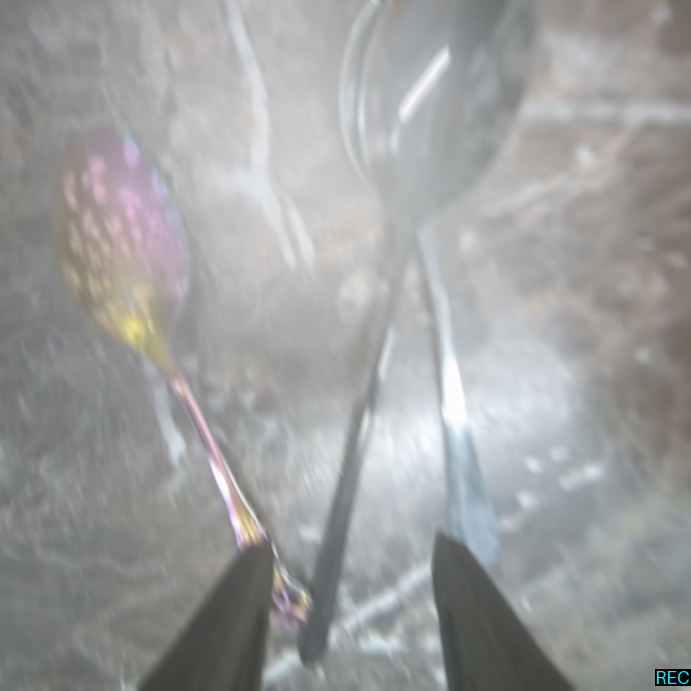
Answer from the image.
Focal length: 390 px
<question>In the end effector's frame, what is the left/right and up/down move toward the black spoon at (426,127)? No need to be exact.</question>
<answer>Right 1 inch, then up 3 inches</answer>
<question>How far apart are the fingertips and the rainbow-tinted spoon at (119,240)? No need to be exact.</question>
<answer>4 inches</answer>
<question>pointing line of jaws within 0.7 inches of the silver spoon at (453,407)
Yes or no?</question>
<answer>No</answer>
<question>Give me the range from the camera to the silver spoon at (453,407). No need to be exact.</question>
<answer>5 inches</answer>
